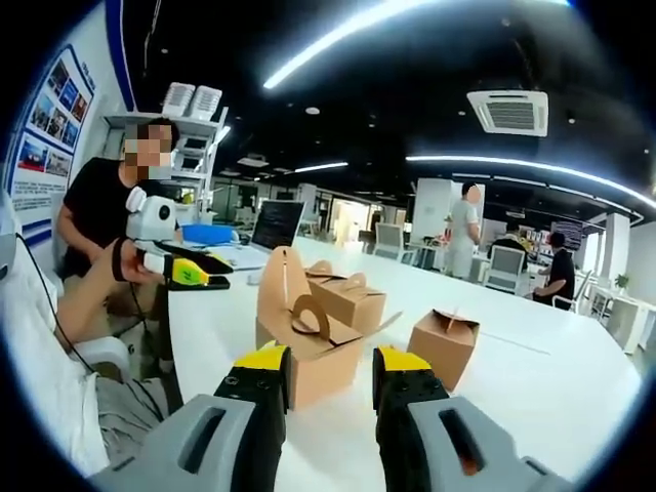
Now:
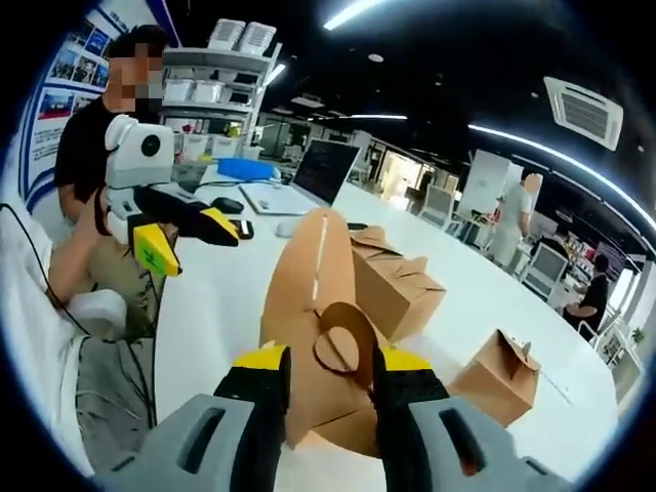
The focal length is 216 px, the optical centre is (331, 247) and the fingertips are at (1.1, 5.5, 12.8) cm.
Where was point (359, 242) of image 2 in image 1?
[313, 274]
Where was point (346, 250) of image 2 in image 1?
[302, 270]
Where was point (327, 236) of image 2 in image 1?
[288, 266]
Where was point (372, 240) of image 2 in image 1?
[323, 271]
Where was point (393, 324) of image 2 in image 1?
[348, 320]
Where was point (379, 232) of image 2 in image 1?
[327, 264]
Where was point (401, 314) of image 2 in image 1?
[351, 312]
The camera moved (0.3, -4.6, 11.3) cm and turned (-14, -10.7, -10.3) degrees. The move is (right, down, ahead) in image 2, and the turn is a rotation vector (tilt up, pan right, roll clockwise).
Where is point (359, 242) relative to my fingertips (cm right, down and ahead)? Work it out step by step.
Match in image 1: (313, 274)
Lens distortion: small
Corrected for the turn = (313, 274) rotated by (14, 10.7, 10.3) degrees = (354, 221)
Shift in y = 221 - 242 = -21 px
Pixels from centre = 221 - 247 = -26 px
Depth = (focal length * move down - pixels from centre * move ahead) / shift = (216 * (-4.6) - (-26) * 11.3) / (-21) = (-993.6 - (-293.8)) / (-21) = -699.8 / (-21) = 33.3 cm
Right of the camera = (x - centre x) * depth / focal length = (359 - 331) * 33.3 / 216 = 4.3 cm
Down from the camera = (y - centre y) * depth / focal length = (242 - 247) * 33.3 / 216 = -0.8 cm
From the fingertips = (right, down, depth) - fingertips = (4.3, -0.8, 33.3) - (1.1, 5.5, 12.8) = (3.2, -6.3, 20.5) cm
If I closed now, would that point be between the fingertips? no
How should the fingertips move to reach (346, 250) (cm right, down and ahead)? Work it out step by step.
Match in image 1: (302, 270)
Lens distortion: small
Corrected for the turn = (302, 270) rotated by (14, 10.7, 10.3) degrees = (344, 215)
Shift in y = 215 - 250 = -35 px
Pixels from centre = 215 - 247 = -32 px
Depth = (focal length * move down - pixels from centre * move ahead) / shift = (216 * (-4.6) - (-32) * 11.3) / (-35) = (-993.6 - (-361.6)) / (-35) = -632 / (-35) = 18.1 cm
Right of the camera = (x - centre x) * depth / focal length = (346 - 331) * 18.1 / 216 = 1.3 cm
Down from the camera = (y - centre y) * depth / focal length = (250 - 247) * 18.1 / 216 = 0.3 cm
From the fingertips = (right, down, depth) - fingertips = (1.3, 0.3, 18.1) - (1.1, 5.5, 12.8) = (0.2, -5.2, 5.3) cm
If I closed now, would that point be between the fingertips? no
